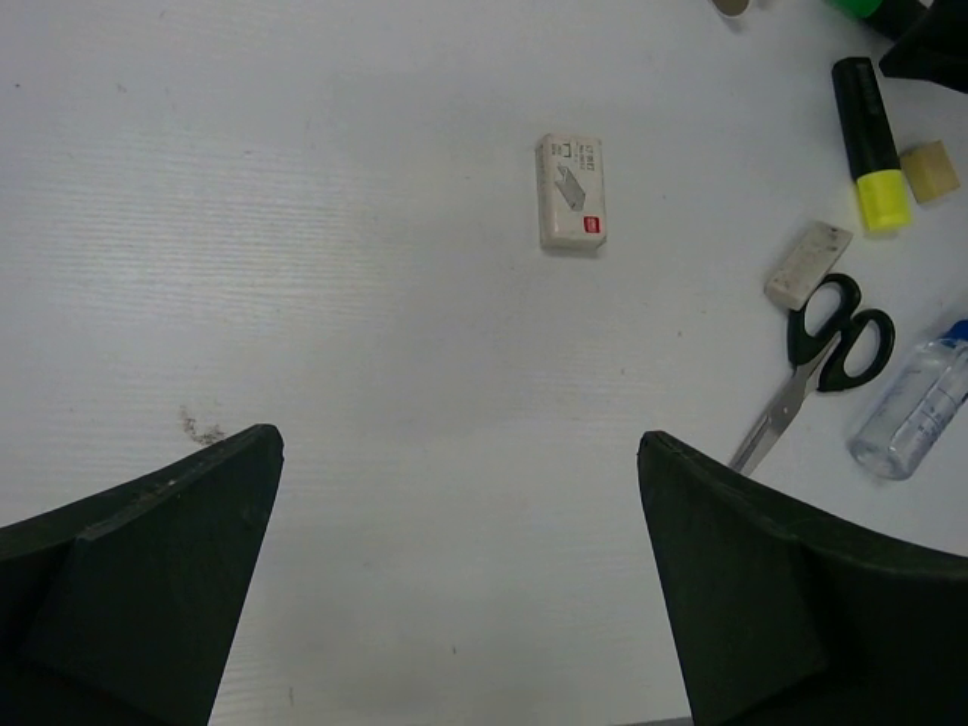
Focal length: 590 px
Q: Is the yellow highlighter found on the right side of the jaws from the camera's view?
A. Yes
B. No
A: A
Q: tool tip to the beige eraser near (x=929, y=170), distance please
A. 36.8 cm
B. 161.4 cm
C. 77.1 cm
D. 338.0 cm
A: A
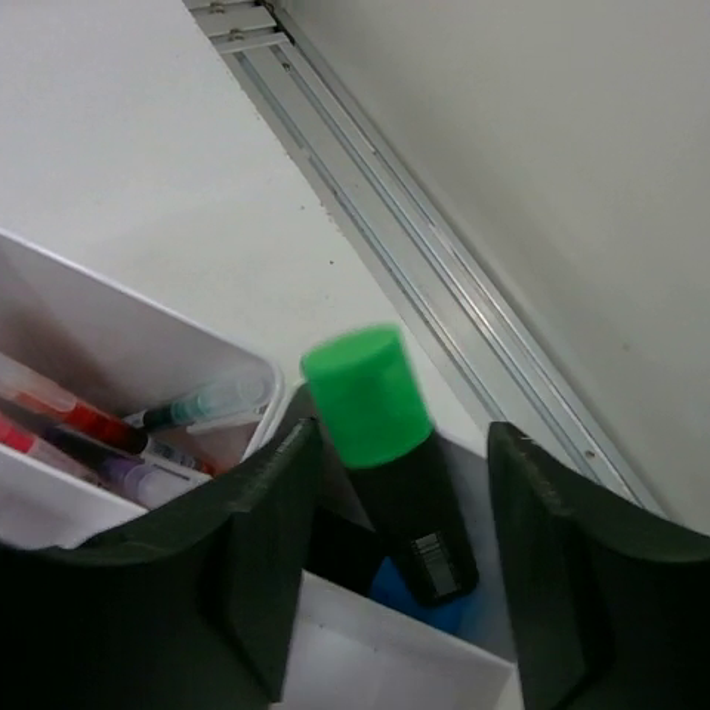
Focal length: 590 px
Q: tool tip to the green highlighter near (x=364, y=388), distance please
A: 1.5 cm.
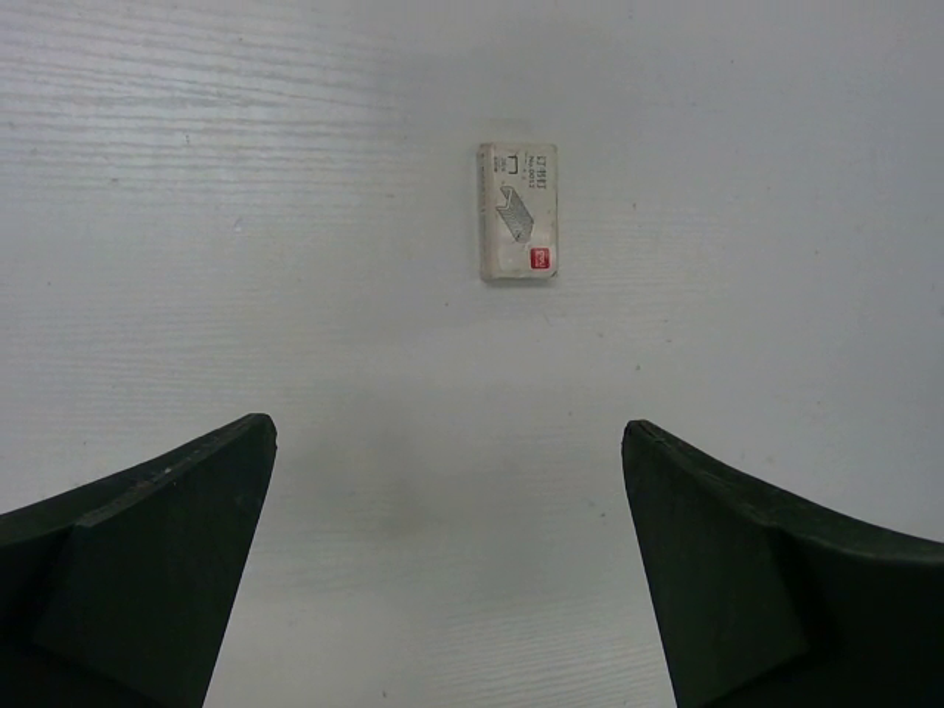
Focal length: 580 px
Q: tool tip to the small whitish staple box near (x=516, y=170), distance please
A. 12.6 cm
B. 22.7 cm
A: A
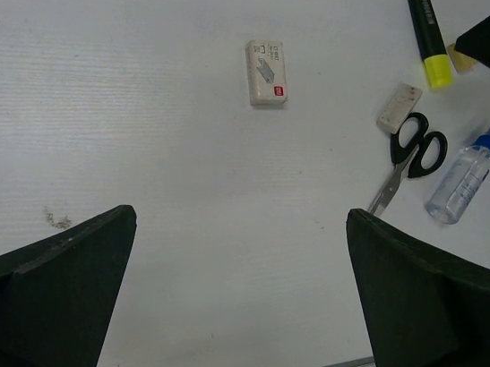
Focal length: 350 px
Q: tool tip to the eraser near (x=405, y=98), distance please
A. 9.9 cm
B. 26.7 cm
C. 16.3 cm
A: B
